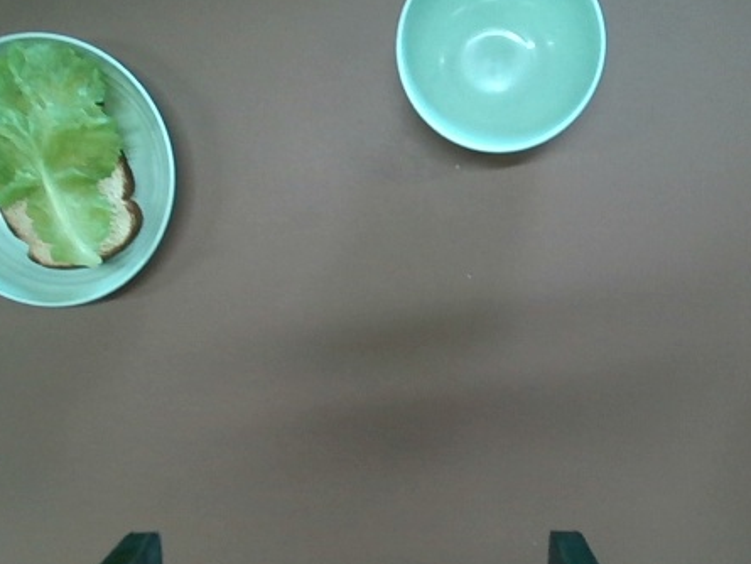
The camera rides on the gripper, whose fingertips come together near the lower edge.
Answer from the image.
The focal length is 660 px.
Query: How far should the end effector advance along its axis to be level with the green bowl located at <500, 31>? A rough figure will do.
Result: 12 inches.
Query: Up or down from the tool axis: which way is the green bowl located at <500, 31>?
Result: Up.
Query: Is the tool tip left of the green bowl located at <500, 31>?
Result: Yes.
